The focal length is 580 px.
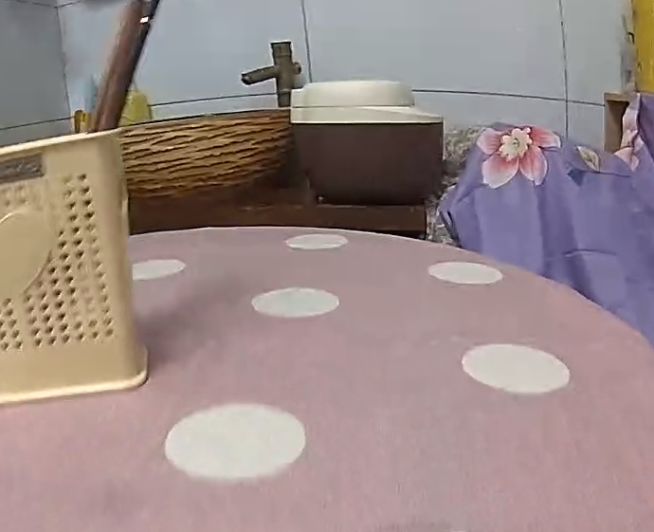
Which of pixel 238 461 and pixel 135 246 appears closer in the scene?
pixel 238 461

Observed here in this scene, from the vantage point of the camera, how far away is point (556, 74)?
4.058ft

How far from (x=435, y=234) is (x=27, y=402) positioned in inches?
26.52

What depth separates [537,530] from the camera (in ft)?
0.70

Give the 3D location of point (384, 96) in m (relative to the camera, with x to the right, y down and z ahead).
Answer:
(0.090, -0.247, 0.825)

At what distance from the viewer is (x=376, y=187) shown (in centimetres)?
86.2

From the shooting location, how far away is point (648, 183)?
2.935 ft

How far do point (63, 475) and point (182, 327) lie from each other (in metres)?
0.19

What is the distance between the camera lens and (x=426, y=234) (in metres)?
0.89

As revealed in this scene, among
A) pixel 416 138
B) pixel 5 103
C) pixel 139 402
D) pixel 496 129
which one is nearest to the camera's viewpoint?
pixel 139 402

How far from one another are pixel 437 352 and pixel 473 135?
2.470ft

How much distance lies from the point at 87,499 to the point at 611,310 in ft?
2.42

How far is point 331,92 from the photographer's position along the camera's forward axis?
827 millimetres

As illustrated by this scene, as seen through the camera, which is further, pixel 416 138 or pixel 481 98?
pixel 481 98

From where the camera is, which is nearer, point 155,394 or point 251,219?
point 155,394

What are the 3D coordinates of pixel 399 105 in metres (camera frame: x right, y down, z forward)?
(0.113, -0.236, 0.837)

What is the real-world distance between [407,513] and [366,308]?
0.800ft

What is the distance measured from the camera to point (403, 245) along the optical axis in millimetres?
648

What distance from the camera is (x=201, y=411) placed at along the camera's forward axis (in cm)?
30.7

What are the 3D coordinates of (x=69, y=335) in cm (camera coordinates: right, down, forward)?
(-14.9, 3.8, 31.5)

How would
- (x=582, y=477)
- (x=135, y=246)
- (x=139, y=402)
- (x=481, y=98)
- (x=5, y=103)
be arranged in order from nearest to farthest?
(x=582, y=477)
(x=139, y=402)
(x=135, y=246)
(x=5, y=103)
(x=481, y=98)

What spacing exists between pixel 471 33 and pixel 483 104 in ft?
0.54

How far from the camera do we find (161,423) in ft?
0.96
